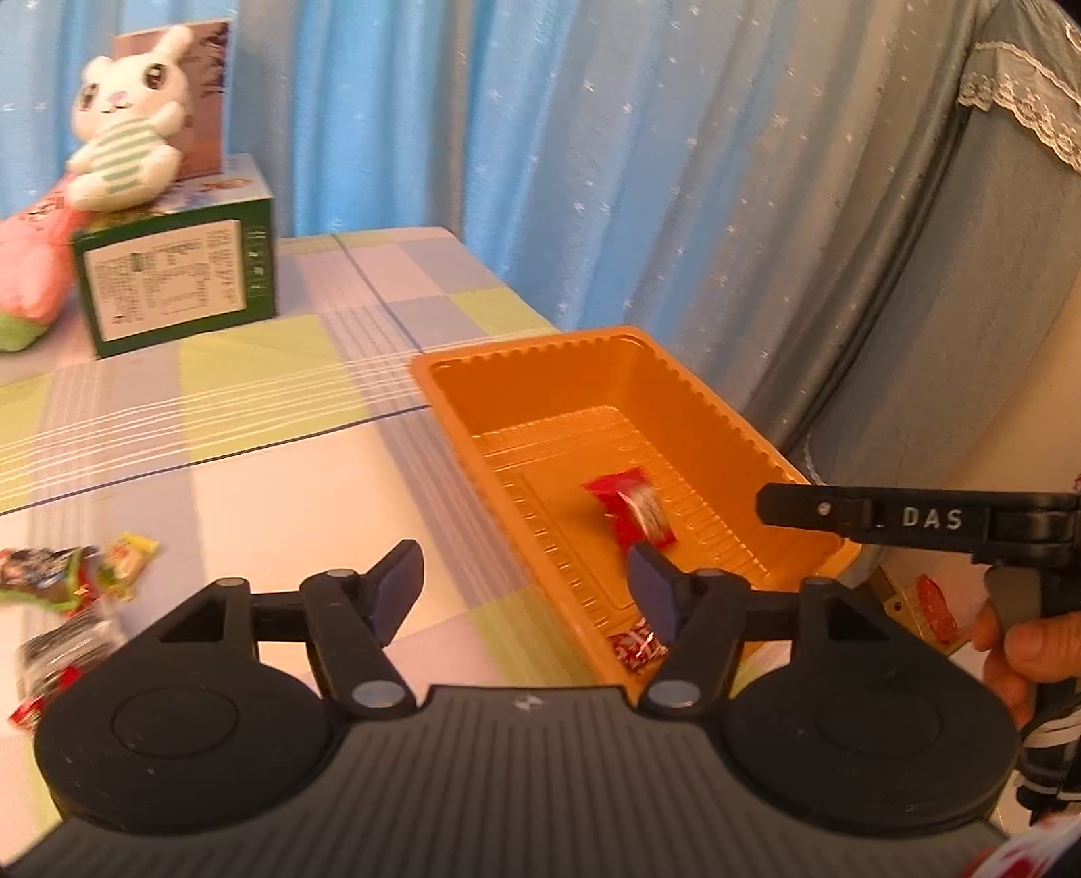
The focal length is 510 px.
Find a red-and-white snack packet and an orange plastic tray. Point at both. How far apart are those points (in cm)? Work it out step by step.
Red-and-white snack packet: pixel (632, 510), depth ≈ 30.9 cm
Orange plastic tray: pixel (715, 412), depth ≈ 36.6 cm
Difference across the image ≈ 10.0 cm
Depth difference = 36.6 − 30.9 = 5.7 cm
Straight-line distance = √(difference across the image² + depth difference²) = √(10.0² + 5.7²) = 11.5 cm
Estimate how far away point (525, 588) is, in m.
0.293
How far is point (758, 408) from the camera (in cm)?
129.7
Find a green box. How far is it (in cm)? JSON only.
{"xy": [178, 283], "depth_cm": 36.5}
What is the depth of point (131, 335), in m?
0.359
